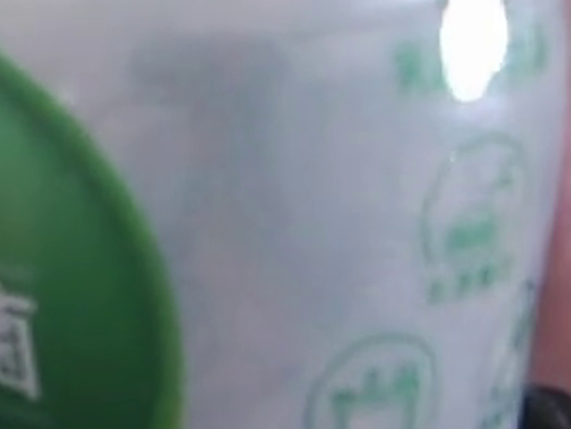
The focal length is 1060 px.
what is distance of the surface at <214, 65> to the camera
Reply in plain English.
The camera is separated from the surface at <214, 65> by 7 cm.
How far apart, point to point, are the surface at <451, 158> and the surface at <100, 277>? Reply in plain English.
The surface at <100, 277> lies at a distance from the surface at <451, 158> of about 3 cm.
Give me the range from the camera to the surface at <322, 358>. Reply in plain English.
From the look of it, the surface at <322, 358> is 8 cm from the camera.
Checking: how far is the surface at <451, 158> from my camera right now? Reply in plain English.
The surface at <451, 158> lies at roughly 8 cm from the camera.
